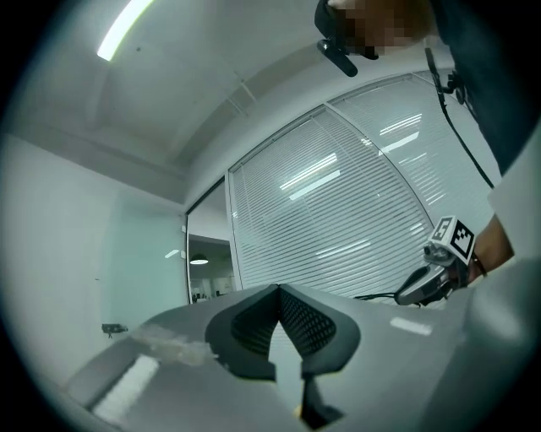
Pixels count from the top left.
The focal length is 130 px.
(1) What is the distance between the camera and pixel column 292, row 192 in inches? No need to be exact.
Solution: 30
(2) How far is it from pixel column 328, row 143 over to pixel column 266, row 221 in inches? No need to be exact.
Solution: 25
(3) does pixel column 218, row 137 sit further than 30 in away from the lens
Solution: yes
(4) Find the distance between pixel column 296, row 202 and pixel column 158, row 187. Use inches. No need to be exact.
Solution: 71
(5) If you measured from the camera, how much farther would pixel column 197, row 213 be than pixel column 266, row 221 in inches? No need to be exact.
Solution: 42
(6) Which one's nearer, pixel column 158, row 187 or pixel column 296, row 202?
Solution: pixel column 296, row 202
